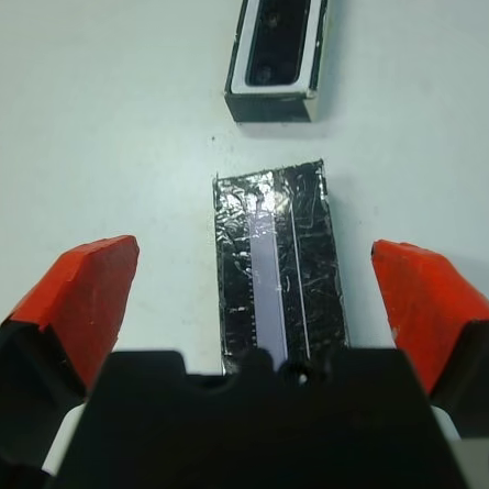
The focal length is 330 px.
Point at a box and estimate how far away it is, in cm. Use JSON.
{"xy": [280, 299], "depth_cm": 14.2}
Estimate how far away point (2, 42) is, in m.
0.239
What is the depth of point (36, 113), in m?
0.218
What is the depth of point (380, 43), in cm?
19.0
